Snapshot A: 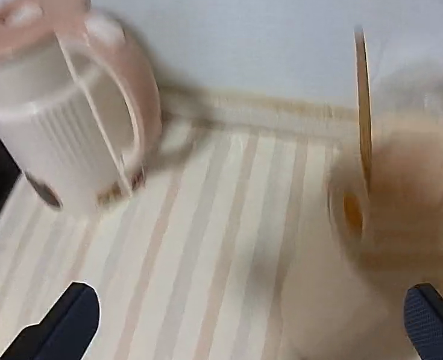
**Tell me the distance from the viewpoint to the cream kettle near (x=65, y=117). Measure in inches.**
12.6 inches

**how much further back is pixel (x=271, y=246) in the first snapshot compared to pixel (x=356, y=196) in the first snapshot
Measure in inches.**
8.2 inches

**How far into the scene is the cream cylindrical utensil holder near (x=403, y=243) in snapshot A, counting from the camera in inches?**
7.2 inches

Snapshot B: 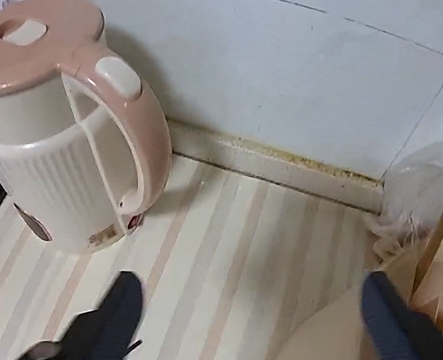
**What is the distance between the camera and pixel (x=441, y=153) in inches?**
12.6 inches

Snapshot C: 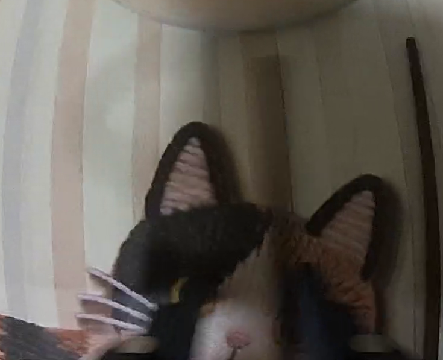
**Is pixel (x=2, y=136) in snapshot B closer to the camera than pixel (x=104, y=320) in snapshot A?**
yes

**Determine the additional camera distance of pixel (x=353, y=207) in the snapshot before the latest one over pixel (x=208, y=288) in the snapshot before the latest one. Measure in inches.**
2.7 inches

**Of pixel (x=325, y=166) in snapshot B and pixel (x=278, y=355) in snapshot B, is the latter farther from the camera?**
no

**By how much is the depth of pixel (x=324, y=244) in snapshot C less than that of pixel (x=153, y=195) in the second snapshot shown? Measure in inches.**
6.9 inches

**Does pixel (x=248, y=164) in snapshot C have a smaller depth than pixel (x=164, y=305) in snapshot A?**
yes

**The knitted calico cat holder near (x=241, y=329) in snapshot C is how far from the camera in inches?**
5.2 inches

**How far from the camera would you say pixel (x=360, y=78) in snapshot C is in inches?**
5.6 inches

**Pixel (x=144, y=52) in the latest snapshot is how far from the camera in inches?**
6.0 inches

